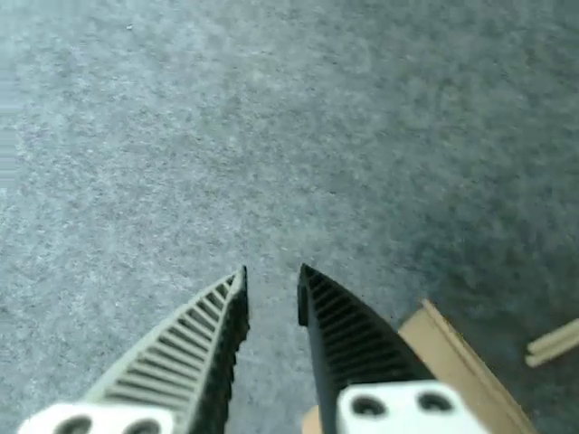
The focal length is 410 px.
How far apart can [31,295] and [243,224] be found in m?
0.14

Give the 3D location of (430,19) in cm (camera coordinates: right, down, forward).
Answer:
(8.1, -11.4, 23.4)

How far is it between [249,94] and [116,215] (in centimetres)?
11.0

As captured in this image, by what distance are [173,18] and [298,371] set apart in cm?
22.6

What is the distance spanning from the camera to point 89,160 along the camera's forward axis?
10.14 inches

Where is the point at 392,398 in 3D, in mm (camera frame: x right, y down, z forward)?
(19, 32, 74)

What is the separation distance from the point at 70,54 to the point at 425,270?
0.846ft

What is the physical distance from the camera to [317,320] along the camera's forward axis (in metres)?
0.10

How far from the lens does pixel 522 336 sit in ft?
0.71

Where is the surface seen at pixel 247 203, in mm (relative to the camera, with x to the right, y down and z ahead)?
(-24, -10, 241)

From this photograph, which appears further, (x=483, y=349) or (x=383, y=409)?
(x=483, y=349)

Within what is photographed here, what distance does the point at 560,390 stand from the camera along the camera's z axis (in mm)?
212

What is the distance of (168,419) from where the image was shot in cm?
7.1

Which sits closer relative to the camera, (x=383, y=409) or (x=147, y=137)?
(x=383, y=409)

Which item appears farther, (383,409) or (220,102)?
(220,102)

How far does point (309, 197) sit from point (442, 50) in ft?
0.37

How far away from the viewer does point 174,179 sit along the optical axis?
248 millimetres

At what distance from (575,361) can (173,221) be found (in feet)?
0.77

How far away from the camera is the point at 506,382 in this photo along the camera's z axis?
216 millimetres

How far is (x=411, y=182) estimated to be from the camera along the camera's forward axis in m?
0.23

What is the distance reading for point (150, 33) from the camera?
257mm
